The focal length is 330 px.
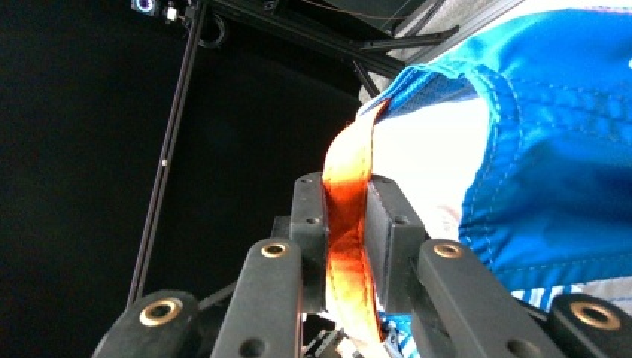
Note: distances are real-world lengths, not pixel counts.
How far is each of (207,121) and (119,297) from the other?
2.433 feet

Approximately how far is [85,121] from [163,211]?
427 mm

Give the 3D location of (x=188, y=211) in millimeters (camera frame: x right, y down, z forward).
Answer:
(-497, 127, 1269)

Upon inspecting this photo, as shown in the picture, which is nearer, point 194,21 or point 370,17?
point 194,21

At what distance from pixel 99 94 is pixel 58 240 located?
54.5cm

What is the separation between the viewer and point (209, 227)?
1293mm

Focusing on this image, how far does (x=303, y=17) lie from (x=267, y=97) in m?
0.525

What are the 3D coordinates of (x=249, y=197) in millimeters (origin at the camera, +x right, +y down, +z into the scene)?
(-283, 82, 1397)

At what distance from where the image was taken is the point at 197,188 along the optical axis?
130.2 cm

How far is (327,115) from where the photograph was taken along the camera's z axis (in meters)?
1.703

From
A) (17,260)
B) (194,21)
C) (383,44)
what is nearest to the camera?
(17,260)

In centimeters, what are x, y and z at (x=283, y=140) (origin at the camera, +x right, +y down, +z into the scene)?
(-14.9, -17.8, 154.1)

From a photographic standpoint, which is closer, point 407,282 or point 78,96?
point 407,282

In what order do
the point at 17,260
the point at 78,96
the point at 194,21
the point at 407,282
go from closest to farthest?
1. the point at 407,282
2. the point at 17,260
3. the point at 78,96
4. the point at 194,21

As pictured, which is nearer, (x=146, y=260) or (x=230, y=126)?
(x=146, y=260)

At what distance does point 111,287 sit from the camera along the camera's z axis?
1.110m

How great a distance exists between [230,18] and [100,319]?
1.350m

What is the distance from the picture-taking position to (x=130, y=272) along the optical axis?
1141mm

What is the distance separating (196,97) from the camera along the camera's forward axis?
4.521 ft

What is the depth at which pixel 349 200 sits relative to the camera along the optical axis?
4.55 inches

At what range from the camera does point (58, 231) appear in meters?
1.078

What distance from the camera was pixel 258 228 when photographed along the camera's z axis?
138.4 centimetres

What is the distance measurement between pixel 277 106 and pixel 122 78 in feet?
2.144
